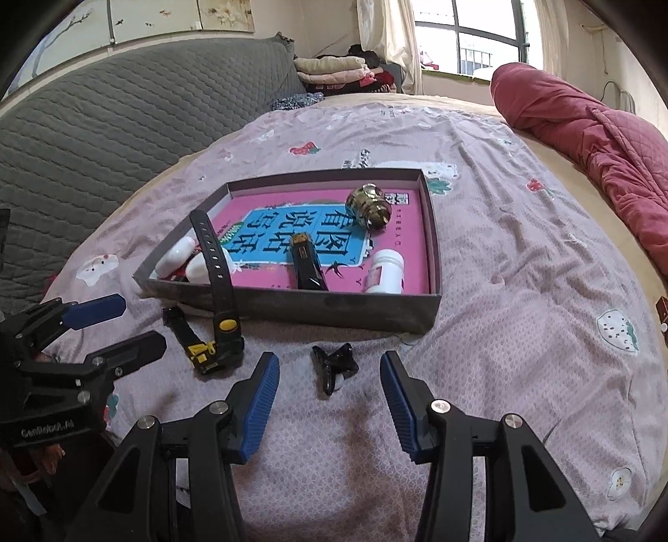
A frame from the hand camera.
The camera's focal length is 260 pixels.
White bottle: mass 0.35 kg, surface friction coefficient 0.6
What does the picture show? Black gripper fingers with blue pads reach over a patterned bed where a shallow box holds several small items, with a black strap hanging over its edge and a small black clip in front.
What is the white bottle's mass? The white bottle's mass is given as 0.35 kg.
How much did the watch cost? I can't tell the watch's price from a photo.
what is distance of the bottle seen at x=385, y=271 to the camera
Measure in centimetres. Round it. 17
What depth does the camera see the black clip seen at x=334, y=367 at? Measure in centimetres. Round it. 16
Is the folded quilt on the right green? No, it's pinkish red.
